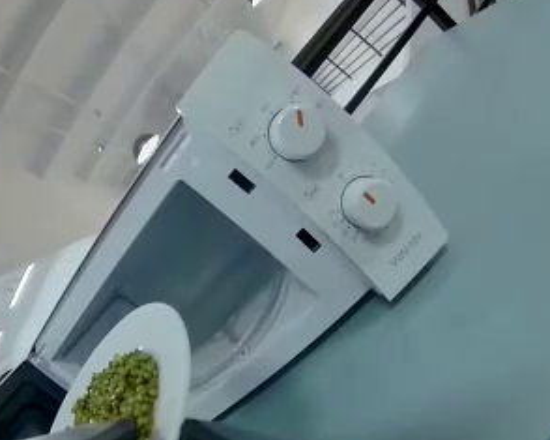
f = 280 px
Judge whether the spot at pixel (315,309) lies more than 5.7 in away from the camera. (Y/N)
Y.
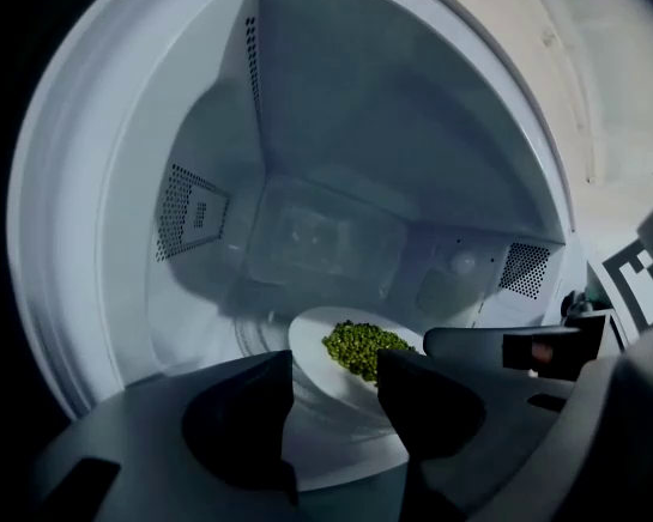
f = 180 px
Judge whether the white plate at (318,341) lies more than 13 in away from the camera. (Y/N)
N.
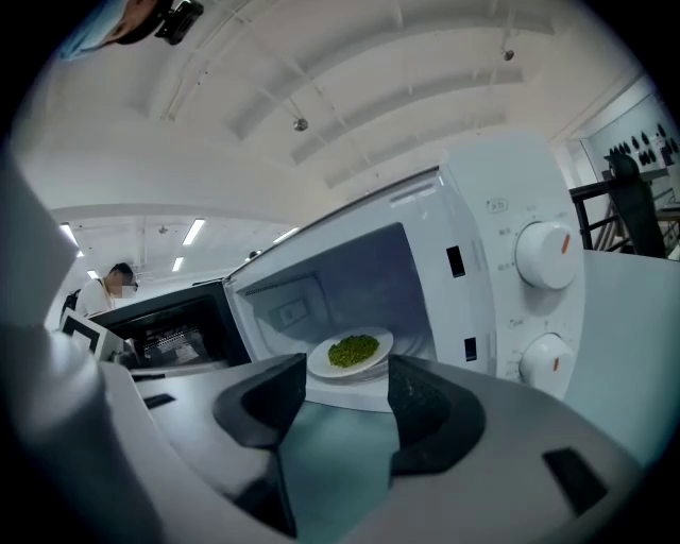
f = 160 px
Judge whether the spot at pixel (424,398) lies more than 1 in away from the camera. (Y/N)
Y.
